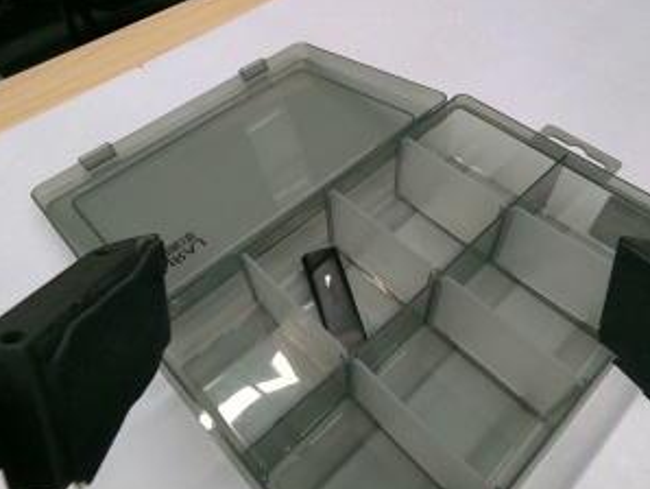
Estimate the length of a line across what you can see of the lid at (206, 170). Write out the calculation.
Real span ≈ 19.8 cm
Edge pixels: (82, 254), (365, 65)
Apparent span = √((365 − 82)² + (254 − 65)²) = 340 px
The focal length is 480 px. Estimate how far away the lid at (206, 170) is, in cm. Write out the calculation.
Depth = focal length × real span ÷ apparent span = 480 × 19.8 ÷ 340 = 28.0 cm
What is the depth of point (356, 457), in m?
0.185
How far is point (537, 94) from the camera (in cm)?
31.2
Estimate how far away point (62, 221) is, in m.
0.253
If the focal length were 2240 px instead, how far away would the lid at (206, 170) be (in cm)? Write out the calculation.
Depth = focal length × real span ÷ apparent span = 2240 × 19.8 ÷ 340 = 130.4 cm
